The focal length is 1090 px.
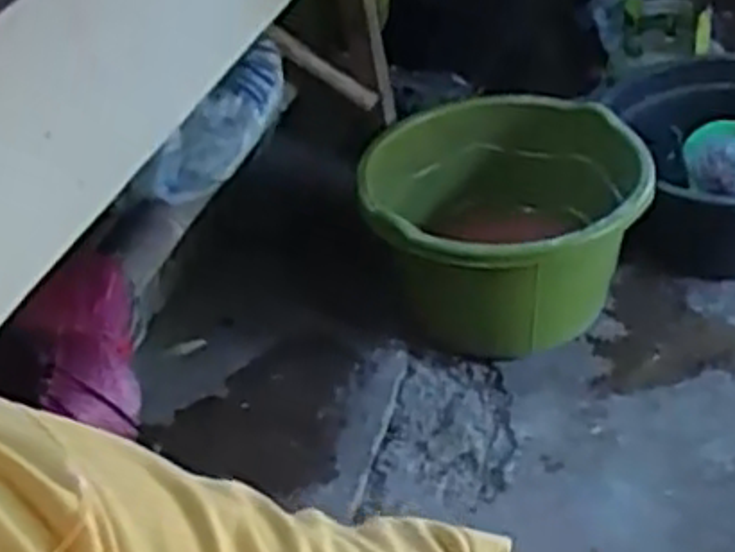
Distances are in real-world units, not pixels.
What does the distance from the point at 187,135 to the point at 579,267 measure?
65.0 cm

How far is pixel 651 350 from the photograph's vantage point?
74.70 inches

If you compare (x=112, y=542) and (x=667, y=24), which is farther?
(x=667, y=24)

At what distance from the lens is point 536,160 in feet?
6.799

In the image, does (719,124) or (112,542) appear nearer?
(112,542)

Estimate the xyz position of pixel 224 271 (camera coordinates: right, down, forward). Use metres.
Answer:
(-0.266, -0.008, 2.058)

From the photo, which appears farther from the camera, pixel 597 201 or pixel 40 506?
pixel 597 201

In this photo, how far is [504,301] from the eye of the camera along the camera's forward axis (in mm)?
1802

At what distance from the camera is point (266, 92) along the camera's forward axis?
1.864 metres

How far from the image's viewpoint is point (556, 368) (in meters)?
1.902

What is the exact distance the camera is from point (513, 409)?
1.900 meters

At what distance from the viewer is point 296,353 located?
6.720 ft

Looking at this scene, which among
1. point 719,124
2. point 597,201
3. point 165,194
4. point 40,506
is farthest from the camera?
point 719,124

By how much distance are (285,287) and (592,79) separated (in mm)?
791

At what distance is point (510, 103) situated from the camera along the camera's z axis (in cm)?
206.0

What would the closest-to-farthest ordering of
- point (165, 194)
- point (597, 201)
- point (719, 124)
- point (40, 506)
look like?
1. point (40, 506)
2. point (165, 194)
3. point (597, 201)
4. point (719, 124)

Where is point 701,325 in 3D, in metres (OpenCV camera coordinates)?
(0.633, 0.093, 2.032)

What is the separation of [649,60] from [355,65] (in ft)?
2.415

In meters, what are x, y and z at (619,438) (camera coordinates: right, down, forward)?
(0.426, 0.274, 1.821)

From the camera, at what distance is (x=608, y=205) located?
76.05 inches

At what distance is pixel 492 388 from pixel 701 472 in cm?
38.5

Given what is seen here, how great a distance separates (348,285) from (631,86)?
0.686 m

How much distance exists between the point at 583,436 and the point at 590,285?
30.2cm
